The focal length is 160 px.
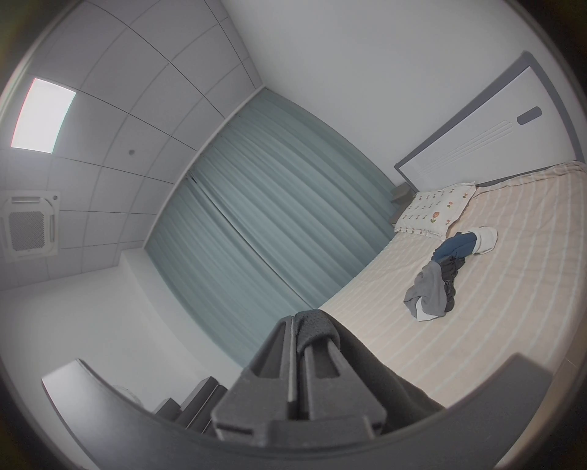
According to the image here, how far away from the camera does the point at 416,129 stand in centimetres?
77.3

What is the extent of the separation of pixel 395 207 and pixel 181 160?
2805 mm

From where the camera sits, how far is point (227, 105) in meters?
1.651

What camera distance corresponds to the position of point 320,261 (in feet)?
5.764

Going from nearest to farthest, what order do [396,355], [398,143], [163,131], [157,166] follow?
1. [396,355]
2. [398,143]
3. [163,131]
4. [157,166]

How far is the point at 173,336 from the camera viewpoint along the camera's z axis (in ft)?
5.501

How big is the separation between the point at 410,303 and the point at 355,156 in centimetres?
162.5

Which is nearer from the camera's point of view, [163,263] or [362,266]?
[362,266]

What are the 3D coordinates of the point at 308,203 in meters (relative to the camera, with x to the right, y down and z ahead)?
(0.173, -0.349, 1.748)

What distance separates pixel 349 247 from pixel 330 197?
58.9 cm

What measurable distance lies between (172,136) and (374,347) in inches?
102.41

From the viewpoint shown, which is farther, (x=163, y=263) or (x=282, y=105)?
(x=163, y=263)

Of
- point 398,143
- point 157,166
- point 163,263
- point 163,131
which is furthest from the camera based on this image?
point 163,263

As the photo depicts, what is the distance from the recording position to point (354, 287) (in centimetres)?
123.4

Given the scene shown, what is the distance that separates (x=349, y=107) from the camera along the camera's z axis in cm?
111.4

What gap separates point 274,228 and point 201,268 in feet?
3.987

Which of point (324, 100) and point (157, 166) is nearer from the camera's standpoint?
point (324, 100)

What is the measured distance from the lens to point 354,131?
137.3 centimetres

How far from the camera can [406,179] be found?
1282 mm

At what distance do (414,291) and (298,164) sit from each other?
5.443 ft

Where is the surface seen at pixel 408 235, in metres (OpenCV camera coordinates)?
(0.924, 0.004, 1.094)

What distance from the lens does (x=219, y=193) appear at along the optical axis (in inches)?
75.35

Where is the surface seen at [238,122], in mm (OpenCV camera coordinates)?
(-753, -1554, 1837)
